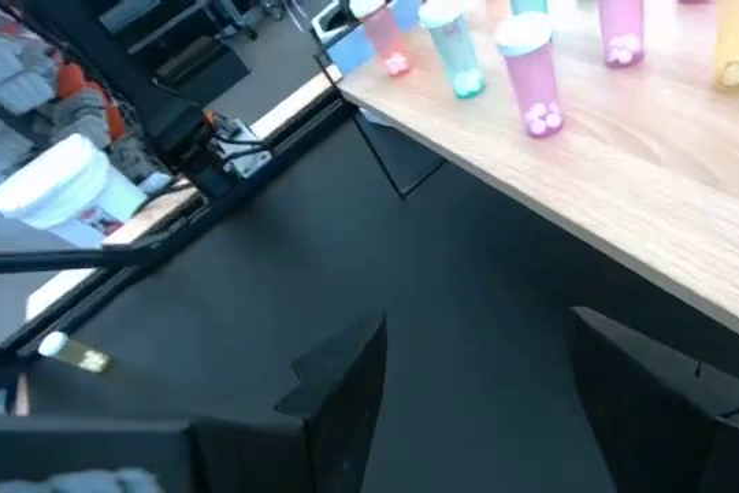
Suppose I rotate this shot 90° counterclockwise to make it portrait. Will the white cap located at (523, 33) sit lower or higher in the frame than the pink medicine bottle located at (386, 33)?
higher
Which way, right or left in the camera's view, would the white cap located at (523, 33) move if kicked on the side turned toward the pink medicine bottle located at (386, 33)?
right
